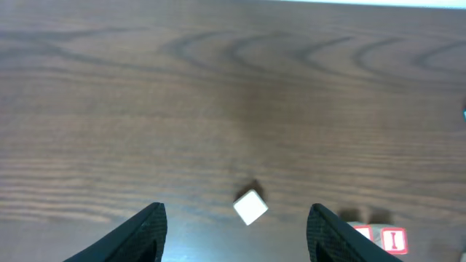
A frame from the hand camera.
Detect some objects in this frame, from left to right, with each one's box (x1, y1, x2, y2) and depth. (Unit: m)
1. white cube: [234, 189, 268, 226], 0.291 m
2. red and white letter block: [380, 228, 408, 255], 0.290 m

